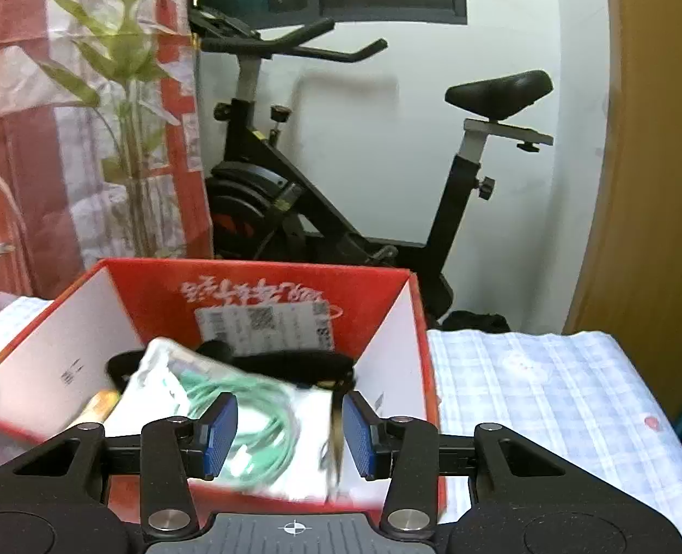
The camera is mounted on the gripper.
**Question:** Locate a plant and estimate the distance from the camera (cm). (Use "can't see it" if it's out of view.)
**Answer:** (129,104), 70.2cm

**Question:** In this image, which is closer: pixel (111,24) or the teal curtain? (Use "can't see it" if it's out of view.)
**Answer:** can't see it

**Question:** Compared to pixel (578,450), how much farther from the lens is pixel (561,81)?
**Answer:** about 57.9cm

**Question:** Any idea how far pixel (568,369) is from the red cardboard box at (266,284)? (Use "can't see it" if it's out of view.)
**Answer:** about 35.9cm

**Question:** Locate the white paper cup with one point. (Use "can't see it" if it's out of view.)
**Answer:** can't see it

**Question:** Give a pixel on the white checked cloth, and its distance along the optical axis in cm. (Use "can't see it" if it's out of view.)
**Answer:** (554,399), 37.2cm

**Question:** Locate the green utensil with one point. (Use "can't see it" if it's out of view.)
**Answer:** can't see it

